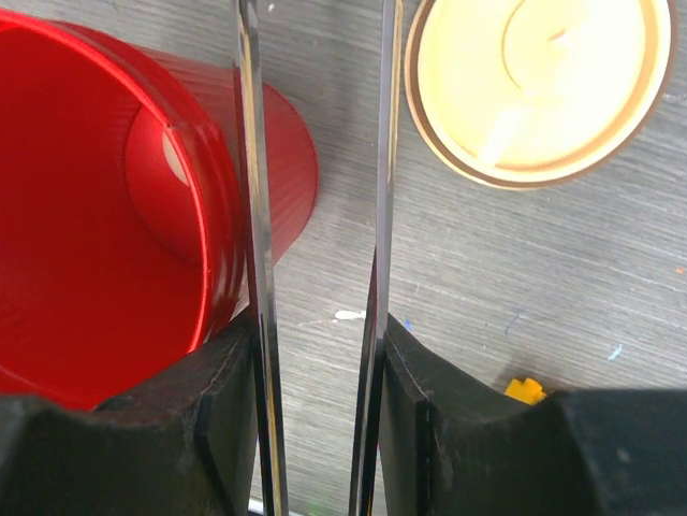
Input: For pixel column 457, row 407 and pixel column 508, row 103, whose distance to the camera is larger? Reply in plain English.
Output: It would be pixel column 508, row 103.
Input: What is the distance between the camera and pixel column 425, row 368? No need to be exact. Reply in plain English.
Output: Close to 9cm.
Input: how far behind pixel column 523, row 441, depth-wise, is pixel column 373, row 110? No need to be exact. Reply in plain English.
Output: Pixel column 373, row 110 sits 19cm further back.
Input: From where this photo was taken, how far away is pixel column 557, row 205? No need to be exact. Reply in plain English.
Output: Somewhere near 24cm.
